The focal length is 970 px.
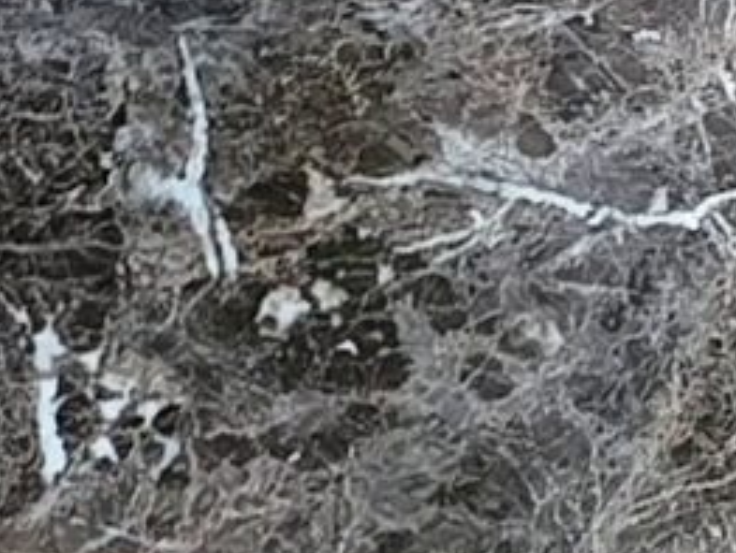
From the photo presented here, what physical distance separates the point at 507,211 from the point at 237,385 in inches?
4.26

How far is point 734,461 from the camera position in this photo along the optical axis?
0.340 m

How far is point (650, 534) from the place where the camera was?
316mm

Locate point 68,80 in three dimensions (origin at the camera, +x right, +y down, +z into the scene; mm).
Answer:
(-82, -53, 251)

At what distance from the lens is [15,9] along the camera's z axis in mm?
247

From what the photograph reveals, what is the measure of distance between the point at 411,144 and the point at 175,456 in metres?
0.121

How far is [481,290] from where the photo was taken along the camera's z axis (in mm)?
301

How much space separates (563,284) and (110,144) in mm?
153

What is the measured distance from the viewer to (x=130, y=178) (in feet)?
0.836

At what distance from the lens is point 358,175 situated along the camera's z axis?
0.288m

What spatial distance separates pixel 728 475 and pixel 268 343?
0.185 metres

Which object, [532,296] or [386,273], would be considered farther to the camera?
[532,296]

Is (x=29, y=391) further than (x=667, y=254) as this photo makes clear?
No

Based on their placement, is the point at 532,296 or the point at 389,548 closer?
the point at 389,548

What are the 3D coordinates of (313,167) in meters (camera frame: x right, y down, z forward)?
(-0.016, -0.032, 0.281)

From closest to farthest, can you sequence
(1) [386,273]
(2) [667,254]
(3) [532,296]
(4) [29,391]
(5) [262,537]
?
(4) [29,391]
(5) [262,537]
(1) [386,273]
(3) [532,296]
(2) [667,254]

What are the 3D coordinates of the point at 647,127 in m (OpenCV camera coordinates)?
(0.106, -0.054, 0.350)

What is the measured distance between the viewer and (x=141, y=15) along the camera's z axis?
26.4cm

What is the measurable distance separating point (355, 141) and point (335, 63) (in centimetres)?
2.6

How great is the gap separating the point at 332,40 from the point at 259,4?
1.01 inches

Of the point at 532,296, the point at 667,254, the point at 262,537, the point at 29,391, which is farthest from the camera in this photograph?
the point at 667,254

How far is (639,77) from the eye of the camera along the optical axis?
354 millimetres

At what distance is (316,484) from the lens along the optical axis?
264mm
